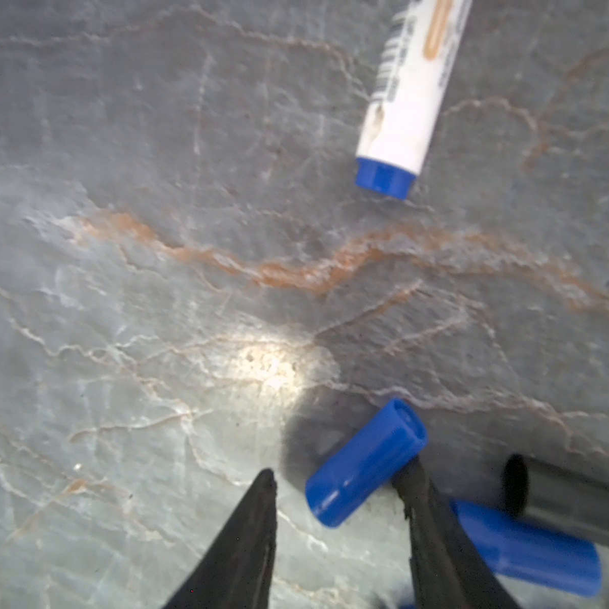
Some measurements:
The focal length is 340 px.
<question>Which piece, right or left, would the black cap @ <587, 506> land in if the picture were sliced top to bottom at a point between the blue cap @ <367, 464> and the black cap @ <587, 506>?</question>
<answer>right</answer>
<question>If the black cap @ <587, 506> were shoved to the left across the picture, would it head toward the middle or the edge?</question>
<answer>the middle</answer>
